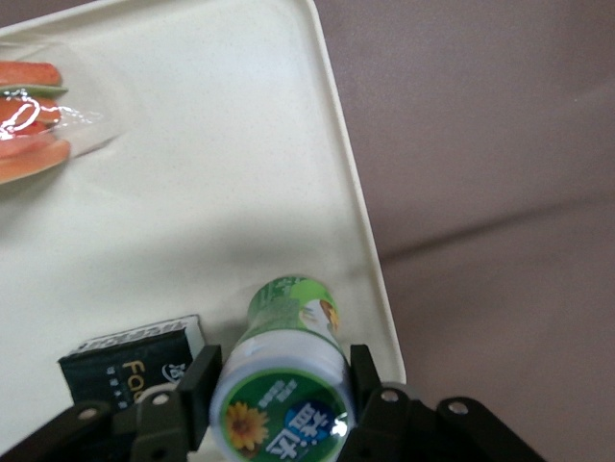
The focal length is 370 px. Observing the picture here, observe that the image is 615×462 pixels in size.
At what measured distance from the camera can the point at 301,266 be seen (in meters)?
0.217

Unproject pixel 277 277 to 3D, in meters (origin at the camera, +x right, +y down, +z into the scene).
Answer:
(-0.020, 0.027, 0.218)

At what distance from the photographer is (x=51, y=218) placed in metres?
0.211

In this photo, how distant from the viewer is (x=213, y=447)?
0.775 ft

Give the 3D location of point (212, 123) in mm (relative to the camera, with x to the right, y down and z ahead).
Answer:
(-54, -59, 203)

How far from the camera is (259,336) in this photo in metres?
0.141

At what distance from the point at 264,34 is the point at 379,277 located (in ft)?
0.486

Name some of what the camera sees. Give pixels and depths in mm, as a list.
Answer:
- wrapped sandwich (34, 120): 183 mm
- green gum (284, 371): 128 mm
- tray (192, 173): 208 mm

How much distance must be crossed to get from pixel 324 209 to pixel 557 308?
157 millimetres

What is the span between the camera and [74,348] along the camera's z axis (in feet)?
0.738

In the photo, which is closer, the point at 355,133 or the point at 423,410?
the point at 423,410

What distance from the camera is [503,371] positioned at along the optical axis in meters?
0.233

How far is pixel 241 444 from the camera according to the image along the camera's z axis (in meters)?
0.134

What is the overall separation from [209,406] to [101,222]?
0.446ft

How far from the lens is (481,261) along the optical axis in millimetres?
220

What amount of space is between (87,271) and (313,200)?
139 mm
